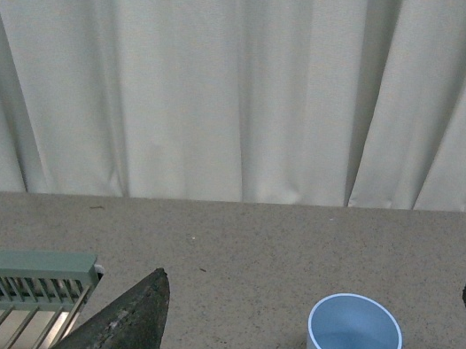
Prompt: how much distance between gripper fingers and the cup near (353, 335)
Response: It's 0.274 meters.

